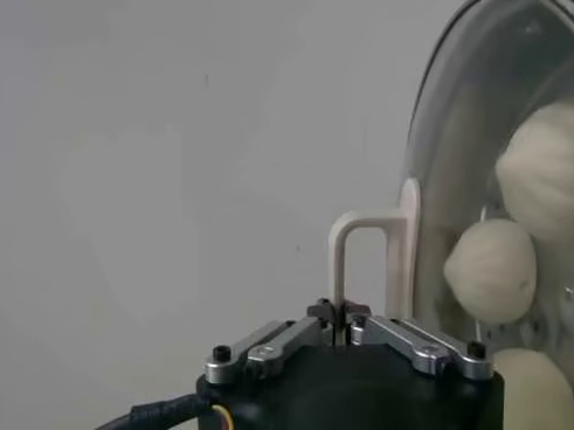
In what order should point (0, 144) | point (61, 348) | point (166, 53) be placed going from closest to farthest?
point (166, 53) → point (0, 144) → point (61, 348)

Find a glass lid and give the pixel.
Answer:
(454, 129)

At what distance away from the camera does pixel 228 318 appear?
0.590m

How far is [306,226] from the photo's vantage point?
550 millimetres

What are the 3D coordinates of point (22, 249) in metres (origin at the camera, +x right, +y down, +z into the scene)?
(-0.394, 0.052, 0.602)

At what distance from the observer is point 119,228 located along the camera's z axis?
0.582 metres

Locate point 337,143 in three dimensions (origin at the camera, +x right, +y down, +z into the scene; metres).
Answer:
(0.070, -0.098, 0.524)

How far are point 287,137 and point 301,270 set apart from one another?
7.55 inches

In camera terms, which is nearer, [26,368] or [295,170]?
[295,170]

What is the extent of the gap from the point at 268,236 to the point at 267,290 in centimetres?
8.2

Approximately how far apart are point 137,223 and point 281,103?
0.272 meters

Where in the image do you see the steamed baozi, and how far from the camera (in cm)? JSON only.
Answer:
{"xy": [565, 170], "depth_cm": 18.3}

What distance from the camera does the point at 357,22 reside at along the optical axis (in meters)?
0.492

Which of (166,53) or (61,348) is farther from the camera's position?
(61,348)

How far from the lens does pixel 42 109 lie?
559 millimetres

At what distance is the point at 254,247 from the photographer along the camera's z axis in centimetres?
56.4

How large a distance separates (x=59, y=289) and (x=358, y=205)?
47.1 centimetres

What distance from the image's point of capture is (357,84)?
507 mm

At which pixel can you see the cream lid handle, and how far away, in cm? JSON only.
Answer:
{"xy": [358, 252], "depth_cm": 55.1}

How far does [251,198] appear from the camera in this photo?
55.1 centimetres
